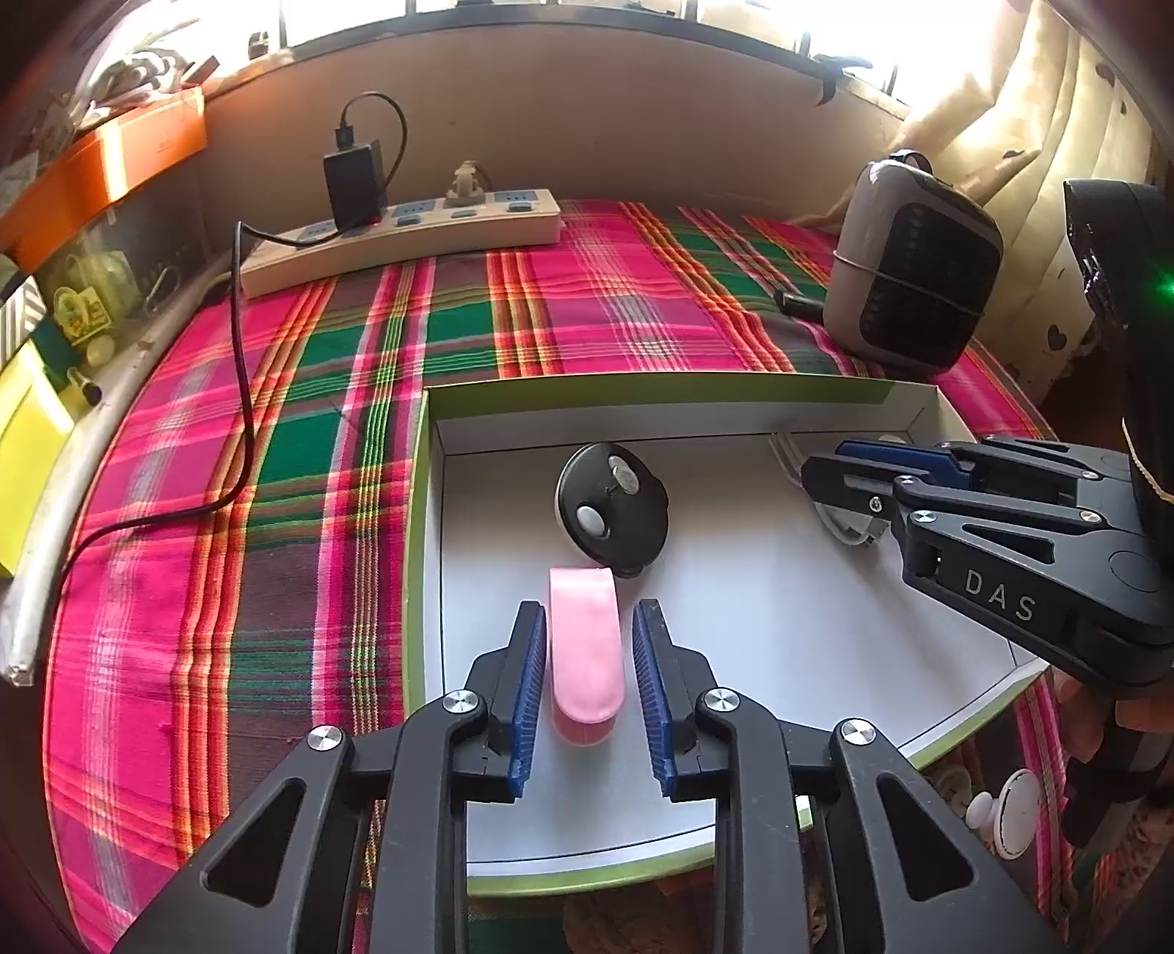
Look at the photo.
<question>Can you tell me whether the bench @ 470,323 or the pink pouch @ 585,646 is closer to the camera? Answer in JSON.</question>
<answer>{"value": "pink pouch"}</answer>
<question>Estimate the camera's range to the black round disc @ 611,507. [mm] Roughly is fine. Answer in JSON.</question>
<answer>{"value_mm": 136}</answer>
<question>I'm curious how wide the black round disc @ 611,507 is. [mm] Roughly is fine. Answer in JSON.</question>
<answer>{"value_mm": 41}</answer>
